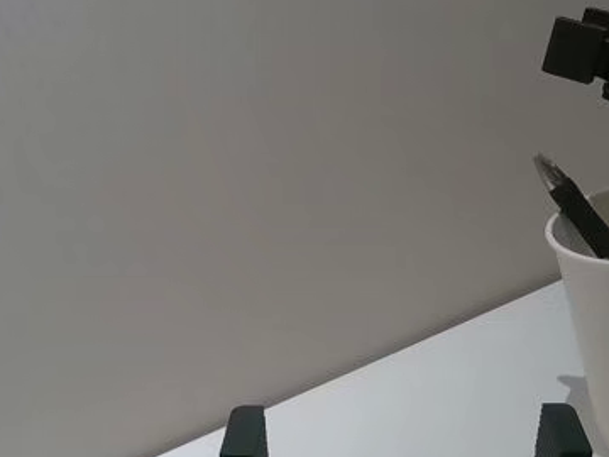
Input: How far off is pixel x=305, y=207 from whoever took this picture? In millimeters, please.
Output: About 400 millimeters
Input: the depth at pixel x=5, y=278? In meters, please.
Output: About 0.359 meters
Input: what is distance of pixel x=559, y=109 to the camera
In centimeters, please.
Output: About 43.9 centimeters
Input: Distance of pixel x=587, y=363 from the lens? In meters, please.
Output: About 0.280 meters
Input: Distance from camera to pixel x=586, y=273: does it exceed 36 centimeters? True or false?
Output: False
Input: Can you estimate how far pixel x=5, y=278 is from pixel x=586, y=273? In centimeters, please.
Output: About 28.5 centimeters
